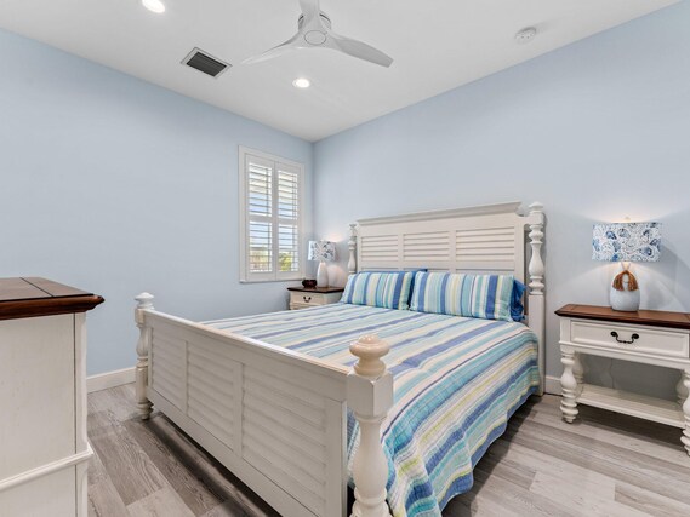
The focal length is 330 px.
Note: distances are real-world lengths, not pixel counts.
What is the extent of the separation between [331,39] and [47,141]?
2361mm

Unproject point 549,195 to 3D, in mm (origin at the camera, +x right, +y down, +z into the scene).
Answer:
(1689, -519, 2677)

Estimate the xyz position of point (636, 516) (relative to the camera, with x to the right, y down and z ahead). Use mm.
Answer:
(1231, 1091, 1359)

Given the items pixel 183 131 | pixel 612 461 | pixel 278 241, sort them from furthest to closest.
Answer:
pixel 278 241 → pixel 183 131 → pixel 612 461

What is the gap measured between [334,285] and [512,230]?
2.31 metres

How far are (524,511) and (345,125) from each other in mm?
3952

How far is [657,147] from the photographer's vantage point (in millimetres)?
2215

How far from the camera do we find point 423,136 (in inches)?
137

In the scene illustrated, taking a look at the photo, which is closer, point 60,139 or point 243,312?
point 60,139

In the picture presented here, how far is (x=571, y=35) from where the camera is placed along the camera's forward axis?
248 centimetres

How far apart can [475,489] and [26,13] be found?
401cm

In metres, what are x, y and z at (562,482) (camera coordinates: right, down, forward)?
(1.06, 1.09, 1.58)

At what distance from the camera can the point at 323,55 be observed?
2.76 meters

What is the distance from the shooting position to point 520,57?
2.75 m

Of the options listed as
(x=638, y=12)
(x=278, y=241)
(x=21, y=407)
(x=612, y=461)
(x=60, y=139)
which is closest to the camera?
(x=21, y=407)

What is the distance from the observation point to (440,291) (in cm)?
280

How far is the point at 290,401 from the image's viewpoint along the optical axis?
4.13 ft

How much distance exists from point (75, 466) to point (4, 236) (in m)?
2.60

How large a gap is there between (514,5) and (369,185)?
2.17 m

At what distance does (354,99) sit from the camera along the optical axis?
3508mm

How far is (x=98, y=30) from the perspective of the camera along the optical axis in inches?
99.4

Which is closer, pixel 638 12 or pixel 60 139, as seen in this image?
pixel 638 12
